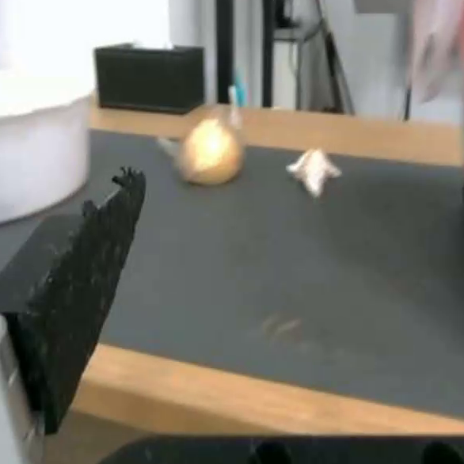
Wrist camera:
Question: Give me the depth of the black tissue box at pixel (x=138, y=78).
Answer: Roughly 79.2 centimetres from the viewpoint.

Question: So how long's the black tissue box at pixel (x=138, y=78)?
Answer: I'd guess 22.0 centimetres.

